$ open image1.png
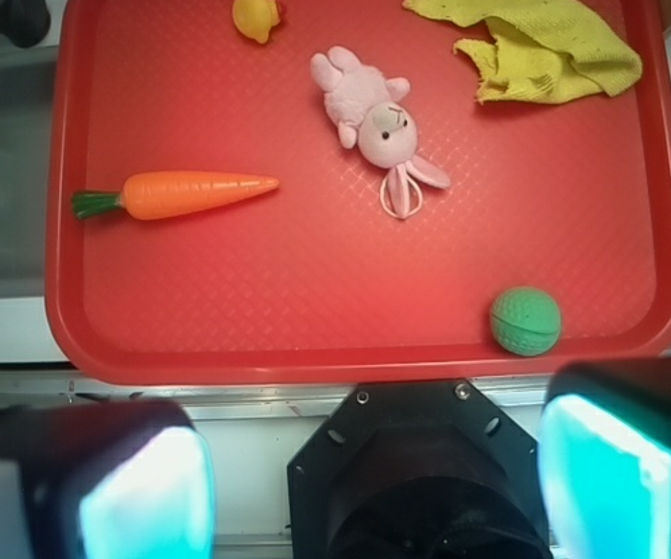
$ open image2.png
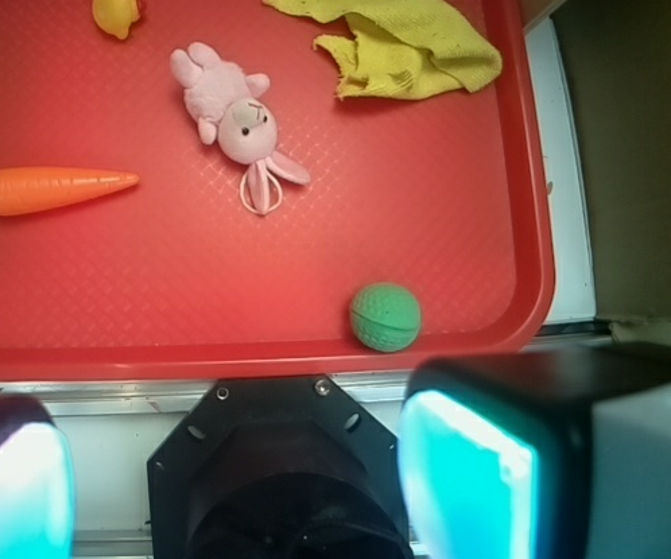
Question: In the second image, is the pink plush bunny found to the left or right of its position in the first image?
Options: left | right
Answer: left

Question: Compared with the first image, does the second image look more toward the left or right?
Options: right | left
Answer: right

